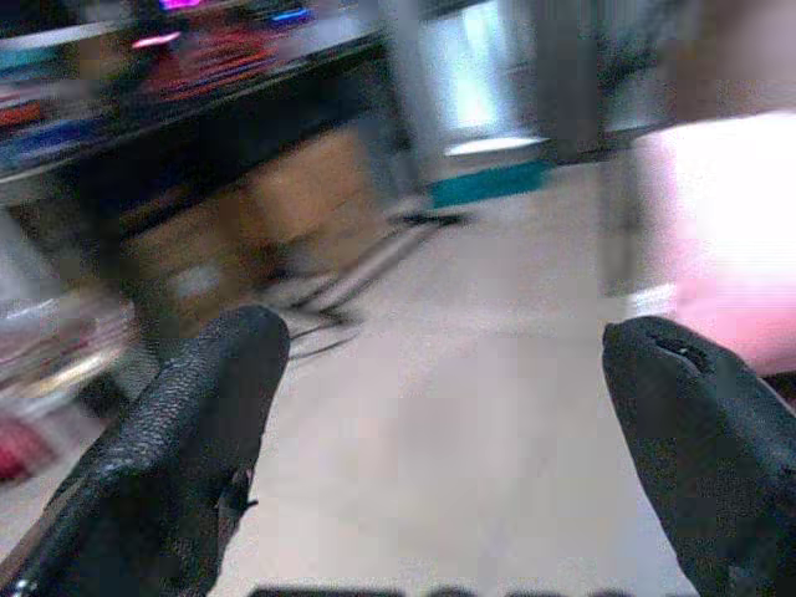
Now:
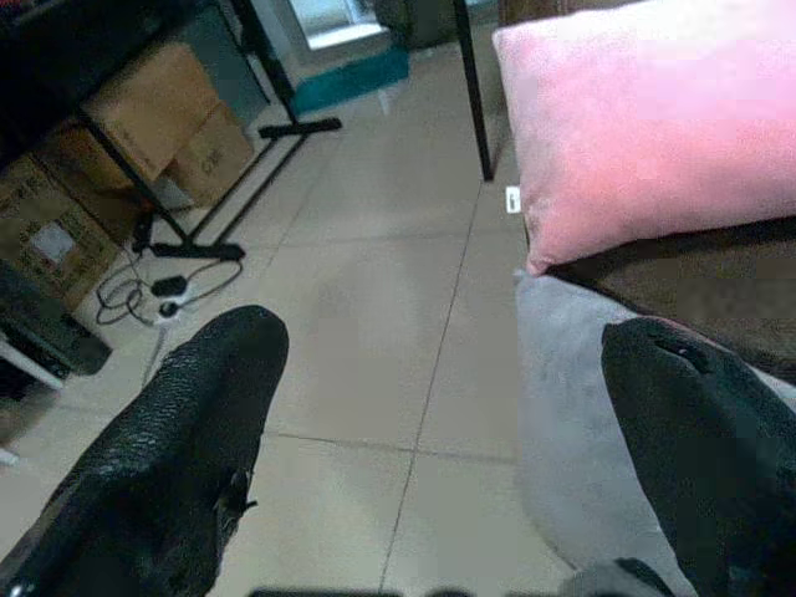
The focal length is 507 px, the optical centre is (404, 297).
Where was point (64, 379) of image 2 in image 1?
hidden
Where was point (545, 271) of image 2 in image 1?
hidden
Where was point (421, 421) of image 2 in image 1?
[502, 527]
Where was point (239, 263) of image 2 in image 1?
[352, 330]
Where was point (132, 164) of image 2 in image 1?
[278, 229]
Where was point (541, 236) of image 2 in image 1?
hidden
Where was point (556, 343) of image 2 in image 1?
hidden
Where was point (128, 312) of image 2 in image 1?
hidden
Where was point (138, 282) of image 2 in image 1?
hidden
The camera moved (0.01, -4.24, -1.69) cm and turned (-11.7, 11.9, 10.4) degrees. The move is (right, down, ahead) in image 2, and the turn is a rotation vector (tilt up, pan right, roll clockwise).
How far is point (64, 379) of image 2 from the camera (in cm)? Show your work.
In image 1: hidden, so can't triangulate
Estimated depth ≈ 134.8 cm
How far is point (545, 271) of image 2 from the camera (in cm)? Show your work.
In image 1: hidden, so can't triangulate
Estimated depth ≈ 56.8 cm
